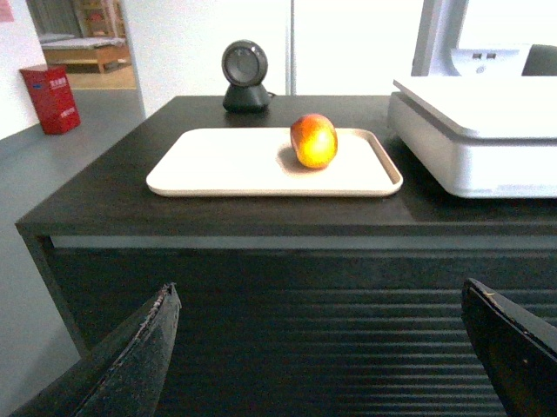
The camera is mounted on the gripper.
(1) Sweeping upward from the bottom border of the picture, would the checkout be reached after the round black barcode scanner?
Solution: no
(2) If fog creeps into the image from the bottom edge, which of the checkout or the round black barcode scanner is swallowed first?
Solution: the checkout
